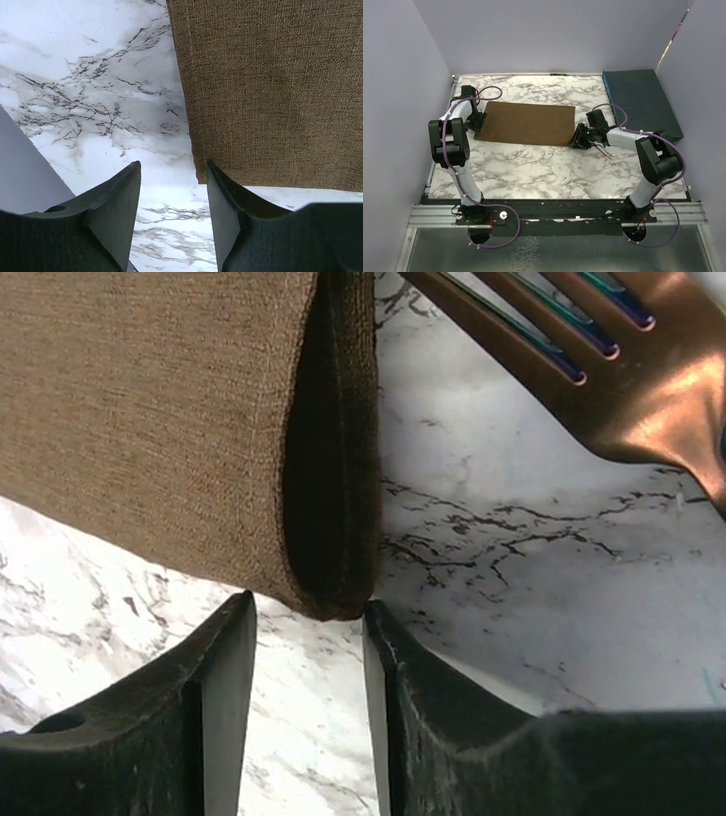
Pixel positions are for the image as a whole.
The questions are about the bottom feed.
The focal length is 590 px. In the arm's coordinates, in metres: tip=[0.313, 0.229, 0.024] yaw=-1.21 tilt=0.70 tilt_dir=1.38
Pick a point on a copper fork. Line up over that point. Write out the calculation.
Copper fork: at (628, 352)
Going straight down, the gripper lands at: (334, 592)
Gap right in the picture ≈ 0.059 m
Gap up in the picture ≈ 0.071 m
Picture right, in the arm's axes = (cos(yaw), sin(yaw)) = (cos(-1.21), sin(-1.21)) = (0.353, -0.936)
Picture up, in the arm's axes = (-sin(yaw), cos(yaw)) = (0.936, 0.353)
Move = gap right × picture right + gap up × picture up = 0.059 × (0.353, -0.936) + 0.071 × (0.936, 0.353) = (0.087, -0.030) m
Target = tip + move = (0.313, 0.229) + (0.087, -0.030) = (0.400, 0.199) m
Distance to move = √(0.087² + (-0.030)²) = 0.092 m
Lined up before the move (within 0.02 m)? 0.092 ≥ 0.02, so no
